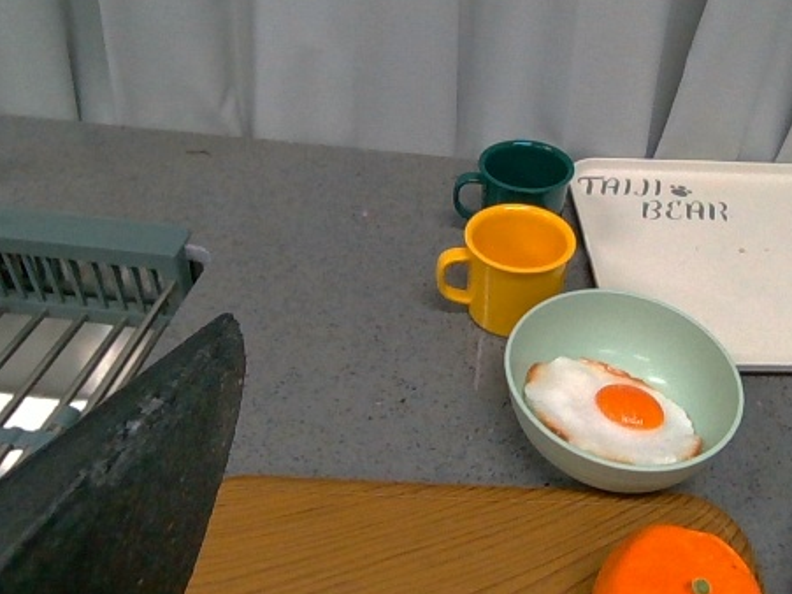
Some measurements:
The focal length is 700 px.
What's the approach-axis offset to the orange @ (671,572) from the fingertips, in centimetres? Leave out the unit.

9.6

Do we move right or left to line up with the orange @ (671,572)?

right

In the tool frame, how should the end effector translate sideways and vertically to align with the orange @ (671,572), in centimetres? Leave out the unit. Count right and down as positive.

(7.5, 20.6)

